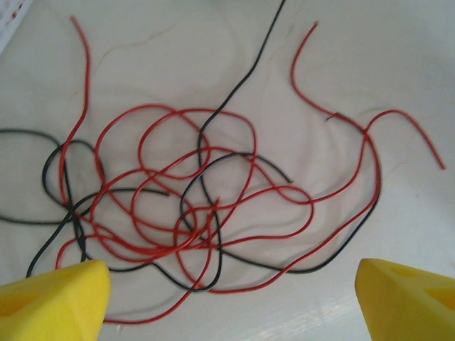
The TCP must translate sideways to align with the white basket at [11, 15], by 18.8 cm left.
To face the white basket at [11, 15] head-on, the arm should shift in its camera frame up.
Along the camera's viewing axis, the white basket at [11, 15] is 23.8 cm out.
